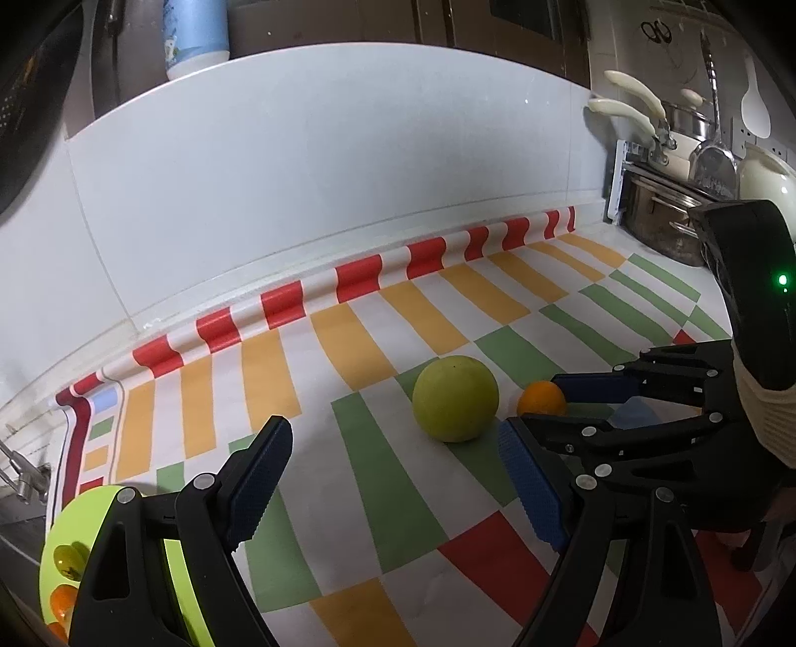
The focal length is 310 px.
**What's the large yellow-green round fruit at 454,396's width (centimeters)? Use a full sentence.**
A gripper closing on the large yellow-green round fruit at 454,396 needs an opening of about 4.8cm.

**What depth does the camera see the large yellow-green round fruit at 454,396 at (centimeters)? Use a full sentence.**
In camera coordinates, the large yellow-green round fruit at 454,396 has a depth of 15.3cm.

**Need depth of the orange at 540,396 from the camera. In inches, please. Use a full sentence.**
The camera sees the orange at 540,396 at a depth of 6.2in.

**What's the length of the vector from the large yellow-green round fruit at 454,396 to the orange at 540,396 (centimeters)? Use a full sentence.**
The distance from the large yellow-green round fruit at 454,396 to the orange at 540,396 is 5.2cm.

